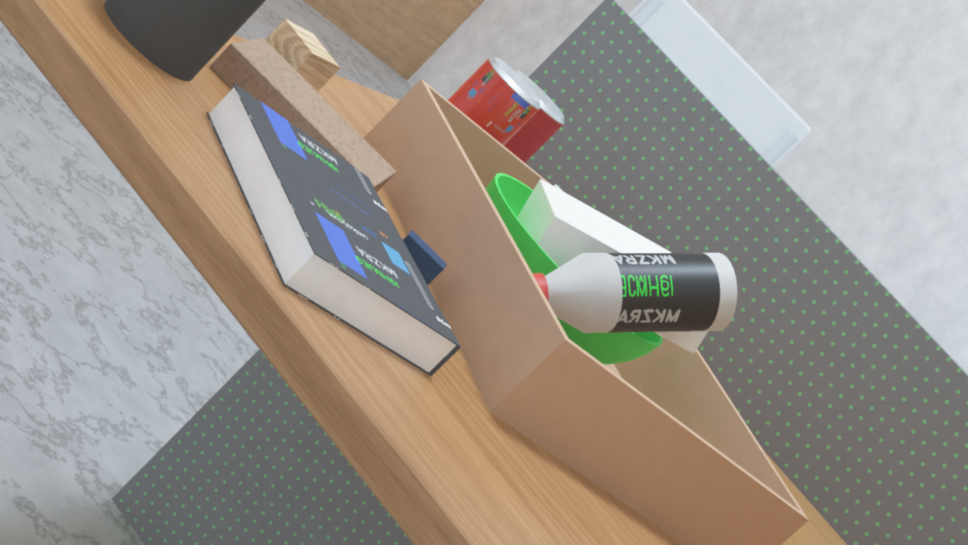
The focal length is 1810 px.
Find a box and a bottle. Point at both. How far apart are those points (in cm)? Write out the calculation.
Box: pixel (298, 104), depth ≈ 139.1 cm
Bottle: pixel (643, 292), depth ≈ 136.8 cm
Difference across the image ≈ 30.1 cm
Depth difference = 139.1 − 136.8 = 2.3 cm
Total distance = √(difference across the image² + depth difference²) = √(30.1² + 2.3²) = 30.2 cm
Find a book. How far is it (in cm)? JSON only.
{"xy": [330, 232], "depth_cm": 118.3}
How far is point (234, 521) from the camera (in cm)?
213.6
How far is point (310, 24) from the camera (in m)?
5.16
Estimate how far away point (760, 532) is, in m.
1.41
